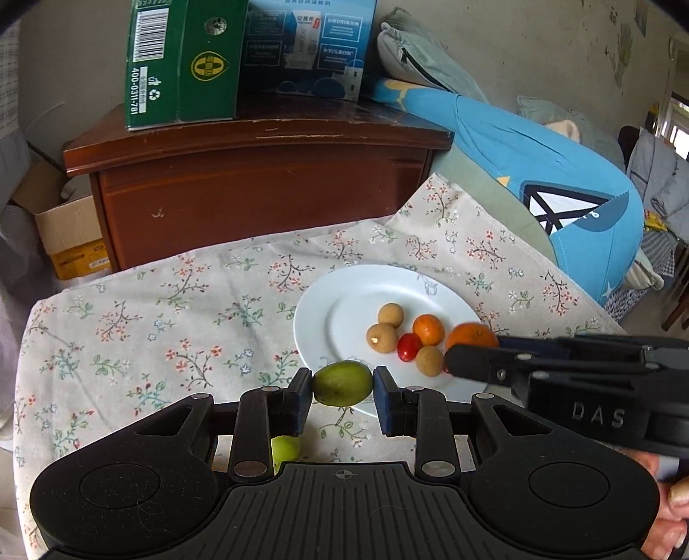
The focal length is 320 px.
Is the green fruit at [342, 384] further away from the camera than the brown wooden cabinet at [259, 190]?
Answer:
no
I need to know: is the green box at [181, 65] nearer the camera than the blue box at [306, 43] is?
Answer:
yes
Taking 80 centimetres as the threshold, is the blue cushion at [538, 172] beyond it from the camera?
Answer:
no
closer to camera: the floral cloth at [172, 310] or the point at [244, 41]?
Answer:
the floral cloth at [172, 310]
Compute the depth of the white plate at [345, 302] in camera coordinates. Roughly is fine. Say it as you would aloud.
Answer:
thirty-five centimetres
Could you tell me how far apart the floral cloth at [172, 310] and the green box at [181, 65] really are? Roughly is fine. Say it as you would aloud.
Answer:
twenty-five centimetres
